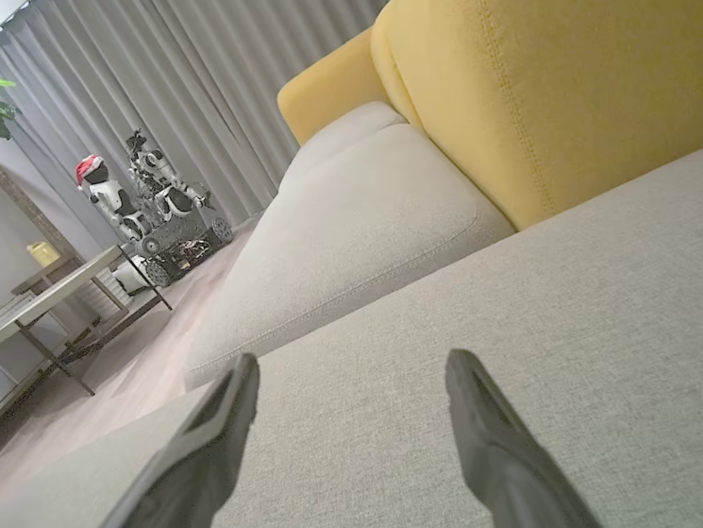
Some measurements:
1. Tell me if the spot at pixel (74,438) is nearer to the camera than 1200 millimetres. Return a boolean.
false
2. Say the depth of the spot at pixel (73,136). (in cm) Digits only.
376.8
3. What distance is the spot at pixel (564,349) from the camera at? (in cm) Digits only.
26.9
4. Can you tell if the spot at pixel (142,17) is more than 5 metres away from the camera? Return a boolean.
false
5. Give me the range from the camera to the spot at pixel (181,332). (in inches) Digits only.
85.4
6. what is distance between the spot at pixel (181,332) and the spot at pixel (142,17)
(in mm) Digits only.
2537
